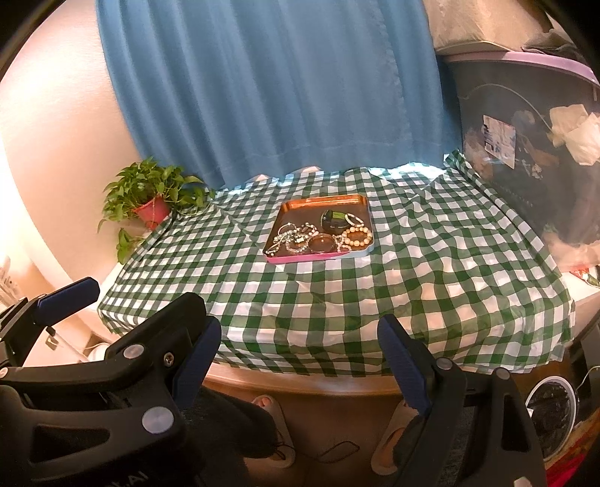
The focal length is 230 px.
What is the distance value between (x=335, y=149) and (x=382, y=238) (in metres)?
0.401

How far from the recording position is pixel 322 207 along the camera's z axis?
2.135ft

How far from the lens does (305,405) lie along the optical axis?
2.272ft

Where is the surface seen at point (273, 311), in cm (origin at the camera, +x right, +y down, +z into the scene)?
(-4.5, 10.4, 41.0)

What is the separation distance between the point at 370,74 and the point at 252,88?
385mm

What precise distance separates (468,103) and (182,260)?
39.67 inches

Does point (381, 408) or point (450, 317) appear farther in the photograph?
point (381, 408)

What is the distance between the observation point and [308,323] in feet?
1.229

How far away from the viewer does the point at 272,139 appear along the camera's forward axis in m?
0.744

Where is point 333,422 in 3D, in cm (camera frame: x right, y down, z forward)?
(11.9, 56.8, 62.3)

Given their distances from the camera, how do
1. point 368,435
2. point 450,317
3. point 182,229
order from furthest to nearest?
1. point 182,229
2. point 368,435
3. point 450,317

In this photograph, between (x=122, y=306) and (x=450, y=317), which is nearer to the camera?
(x=450, y=317)

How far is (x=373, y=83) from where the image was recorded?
535mm

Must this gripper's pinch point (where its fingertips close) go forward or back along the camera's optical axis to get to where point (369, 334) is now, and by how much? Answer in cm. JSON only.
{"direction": "forward", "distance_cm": 19.7}

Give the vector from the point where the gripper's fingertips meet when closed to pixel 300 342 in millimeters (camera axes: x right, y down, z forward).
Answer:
(1, 104, 222)

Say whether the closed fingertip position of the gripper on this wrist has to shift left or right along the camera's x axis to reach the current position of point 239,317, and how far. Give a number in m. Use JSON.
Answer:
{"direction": "left", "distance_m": 0.114}

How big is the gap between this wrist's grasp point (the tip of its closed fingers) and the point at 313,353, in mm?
268

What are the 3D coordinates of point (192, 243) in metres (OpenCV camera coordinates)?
(-0.338, -0.036, 0.676)

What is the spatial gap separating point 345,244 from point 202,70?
0.772 meters

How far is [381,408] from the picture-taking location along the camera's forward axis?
2.028ft

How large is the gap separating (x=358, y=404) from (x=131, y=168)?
3.998 ft

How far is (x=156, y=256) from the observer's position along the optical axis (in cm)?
67.5

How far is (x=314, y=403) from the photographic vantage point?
692 mm

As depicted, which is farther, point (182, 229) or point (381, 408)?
point (182, 229)

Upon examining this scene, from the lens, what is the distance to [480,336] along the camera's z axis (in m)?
0.279

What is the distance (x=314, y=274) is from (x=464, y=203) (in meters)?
0.465

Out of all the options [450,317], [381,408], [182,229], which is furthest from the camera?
[182,229]
